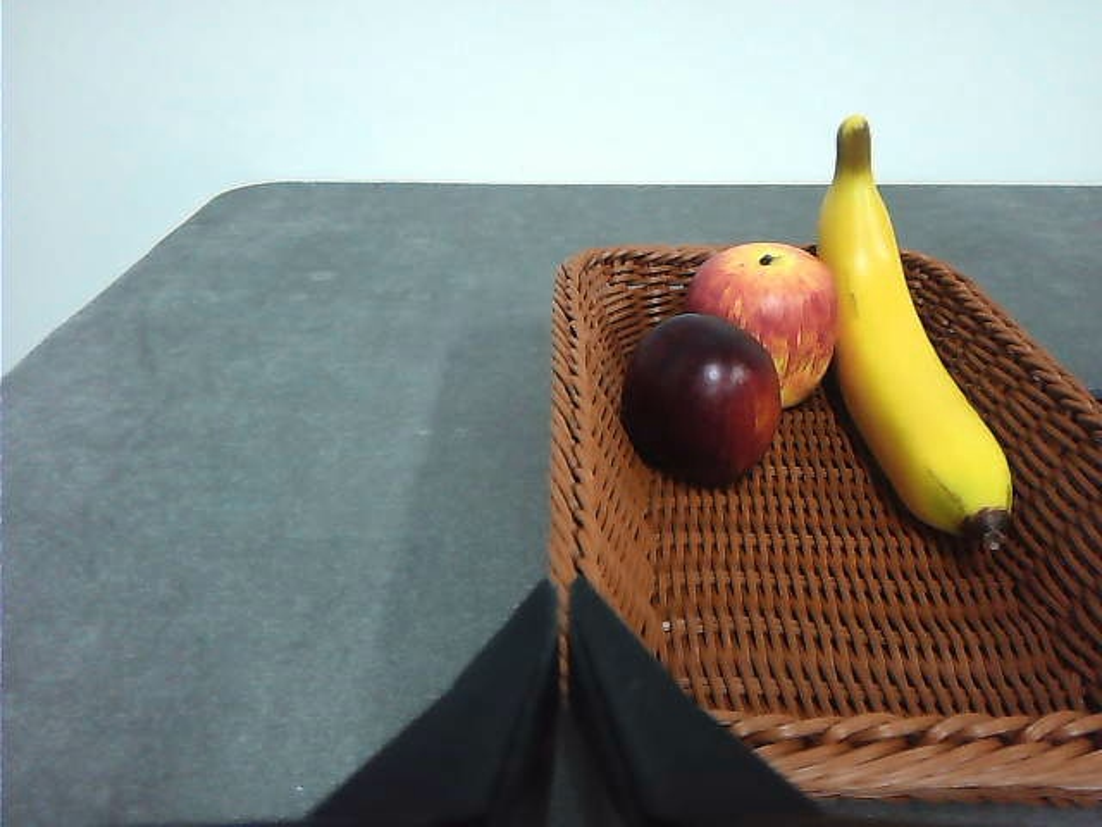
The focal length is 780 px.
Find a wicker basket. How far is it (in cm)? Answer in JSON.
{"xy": [889, 662], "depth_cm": 25.0}
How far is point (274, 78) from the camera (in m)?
0.647
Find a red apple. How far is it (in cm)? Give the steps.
Pixel: (770, 288)
Edge pixels: (721, 251), (829, 362)
Size in pixels = √((829 - 721)² + (362 - 251)²) = 155 px
True size ≈ 6.9 cm
Distance from the camera = focal length · true size / size in pixels = 780 · 6.9 / 155 = 34.7 cm
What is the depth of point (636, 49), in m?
0.640
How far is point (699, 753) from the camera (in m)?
0.075
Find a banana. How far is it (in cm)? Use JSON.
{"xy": [942, 460], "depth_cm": 28.3}
